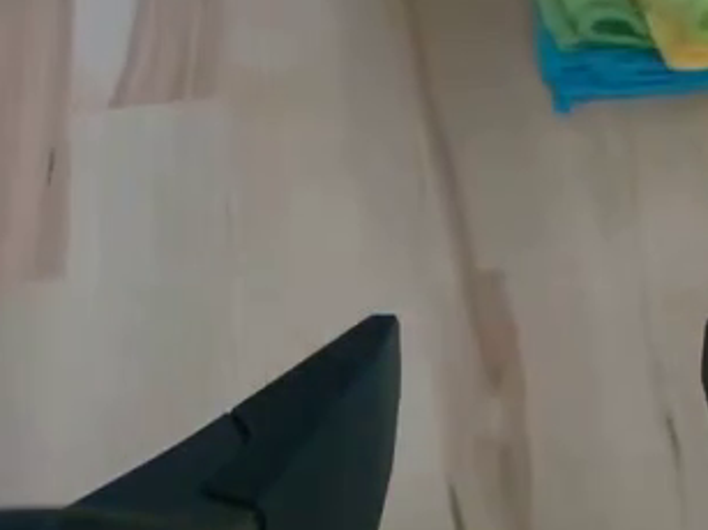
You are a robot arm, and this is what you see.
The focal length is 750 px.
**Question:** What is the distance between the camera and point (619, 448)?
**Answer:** about 0.179 m

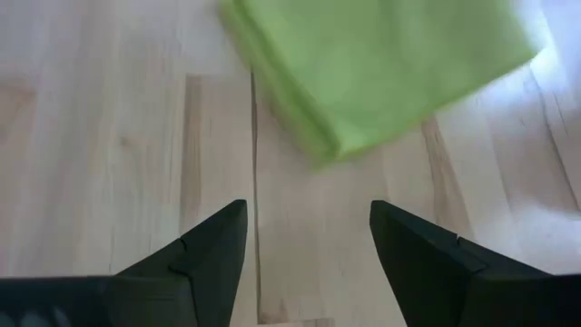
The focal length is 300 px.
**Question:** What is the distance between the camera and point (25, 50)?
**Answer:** about 0.187 m

